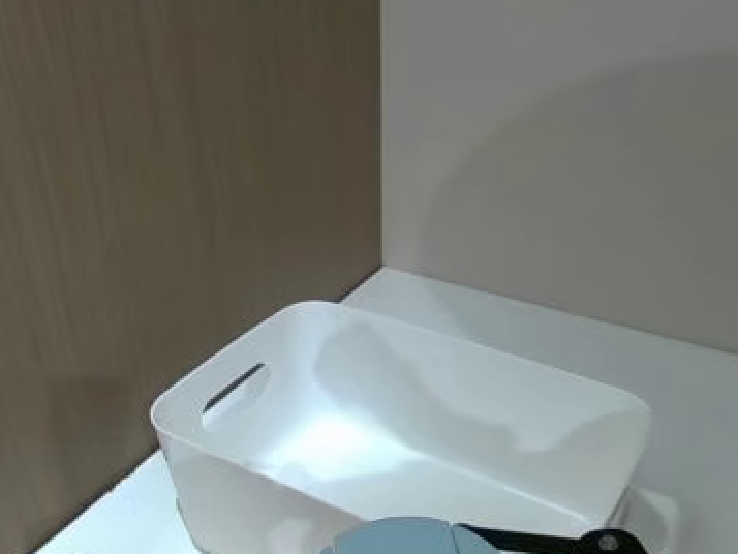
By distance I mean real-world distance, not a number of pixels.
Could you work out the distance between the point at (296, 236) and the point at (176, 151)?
19.3 centimeters
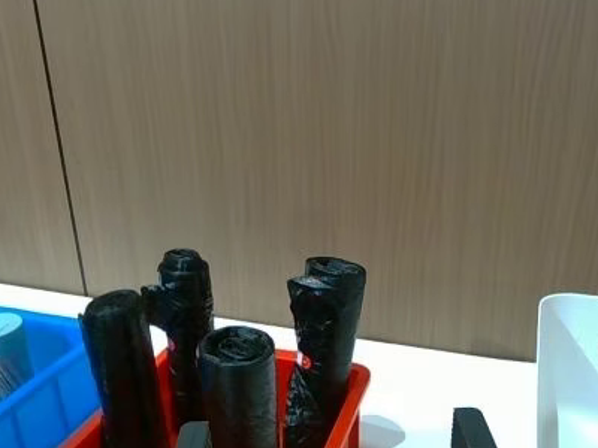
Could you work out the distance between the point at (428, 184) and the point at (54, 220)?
47.3 centimeters
